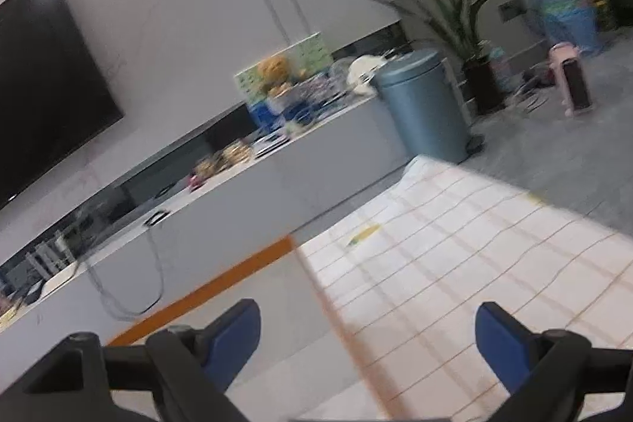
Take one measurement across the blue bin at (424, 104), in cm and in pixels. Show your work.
Actual span: about 23.2 cm
Edges: (396, 126), (455, 96)
Apparent span = sqrt((455 - 396)^2 + (126 - 96)^2) = 66 px
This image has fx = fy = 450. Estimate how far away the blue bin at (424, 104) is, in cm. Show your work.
Depth = focal length * actual span / apparent span = 450 * 23.2 / 66 = 158.2 cm
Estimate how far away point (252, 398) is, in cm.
37.6
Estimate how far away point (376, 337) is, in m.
0.391
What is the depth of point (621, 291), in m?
0.302
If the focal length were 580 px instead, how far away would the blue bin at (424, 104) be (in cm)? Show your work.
Depth = focal length * actual span / apparent span = 580 * 23.2 / 66 = 203.9 cm
